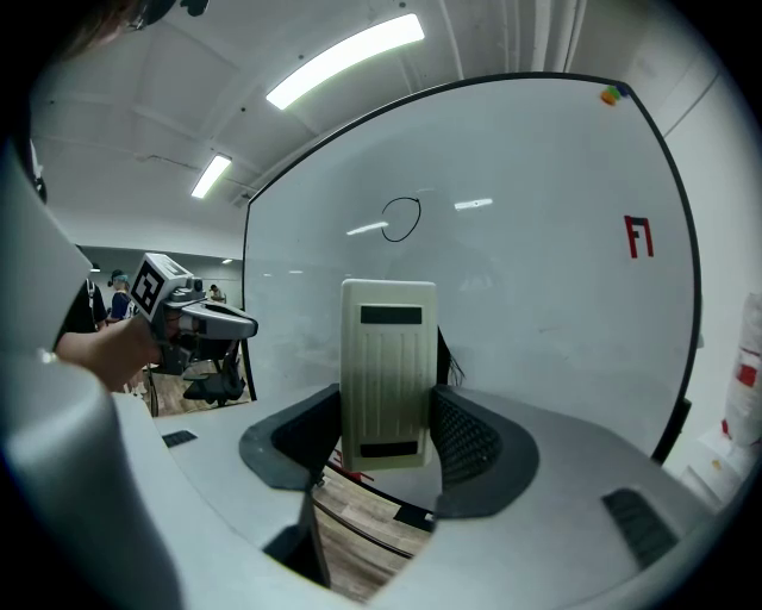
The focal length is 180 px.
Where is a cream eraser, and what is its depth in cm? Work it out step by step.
Location: (388, 369)
Endpoints: (339, 374), (436, 376)
Apparent span = √((436 - 339)² + (376 - 374)²) = 97 px
True span ≈ 5.2 cm
Depth = focal length · true span / apparent span = 180 · 5.2 / 97 = 9.6 cm
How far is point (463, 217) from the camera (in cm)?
23.5
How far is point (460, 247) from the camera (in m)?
0.239
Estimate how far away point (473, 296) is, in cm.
23.2
